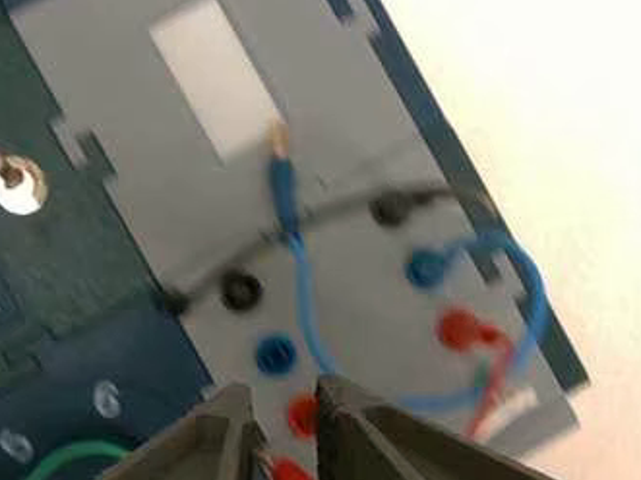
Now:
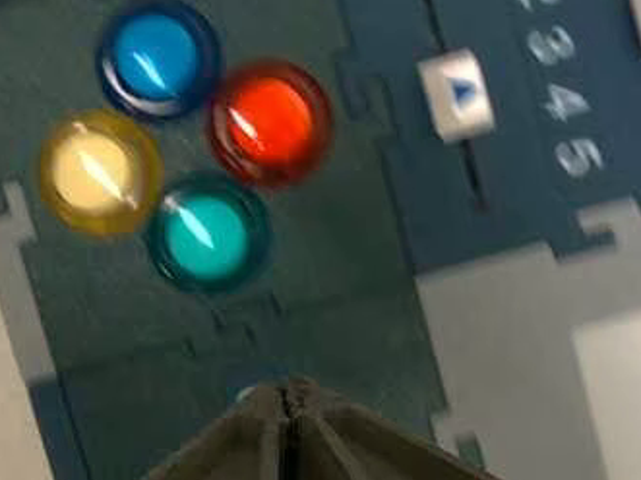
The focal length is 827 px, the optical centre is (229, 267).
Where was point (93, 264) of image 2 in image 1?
out of view
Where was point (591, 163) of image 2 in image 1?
out of view
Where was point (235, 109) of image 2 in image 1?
out of view
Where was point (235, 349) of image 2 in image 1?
out of view
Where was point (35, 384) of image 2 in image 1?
out of view
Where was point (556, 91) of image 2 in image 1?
out of view
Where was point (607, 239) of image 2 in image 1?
out of view
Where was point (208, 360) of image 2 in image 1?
out of view
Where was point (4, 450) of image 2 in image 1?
out of view
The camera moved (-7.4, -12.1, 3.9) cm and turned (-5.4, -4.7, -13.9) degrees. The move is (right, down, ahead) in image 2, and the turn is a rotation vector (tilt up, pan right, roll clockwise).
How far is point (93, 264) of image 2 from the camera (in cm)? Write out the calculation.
In image 1: out of view, so can't triangulate
Estimated depth ~ 22.2 cm
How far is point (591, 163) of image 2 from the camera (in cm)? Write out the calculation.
In image 1: out of view, so can't triangulate
Estimated depth ~ 21.4 cm
